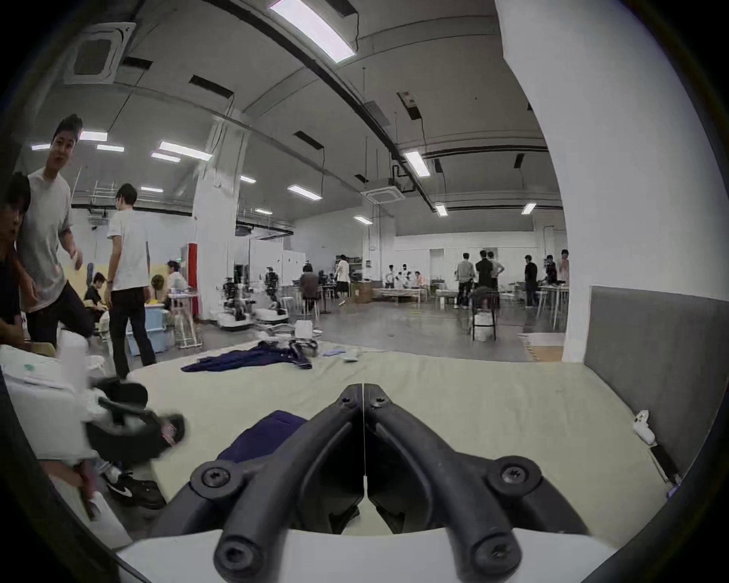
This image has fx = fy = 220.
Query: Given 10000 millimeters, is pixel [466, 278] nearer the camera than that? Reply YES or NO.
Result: YES
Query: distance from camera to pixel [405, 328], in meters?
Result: 3.933
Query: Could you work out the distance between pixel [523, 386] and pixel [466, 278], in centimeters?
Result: 563.2
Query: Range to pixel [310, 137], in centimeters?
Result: 538.4
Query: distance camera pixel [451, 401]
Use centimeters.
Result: 61.8
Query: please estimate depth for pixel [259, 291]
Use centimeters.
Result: 418.7
